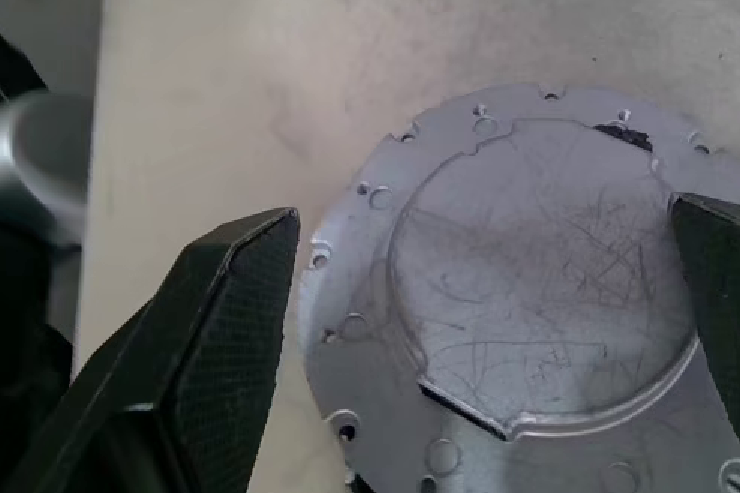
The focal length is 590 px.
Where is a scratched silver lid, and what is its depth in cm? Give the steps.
Location: (508, 375)
Endpoints: (300, 304), (693, 321)
Apparent span = sqrt((693 - 300)^2 + (321 - 304)^2) = 393 px
Physical span: about 6.5 cm
Distance from the camera = focal length * physical span / apparent span = 590 * 6.5 / 393 = 9.8 cm
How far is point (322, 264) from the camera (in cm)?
10.4
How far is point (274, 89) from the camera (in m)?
0.18
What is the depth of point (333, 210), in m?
0.11
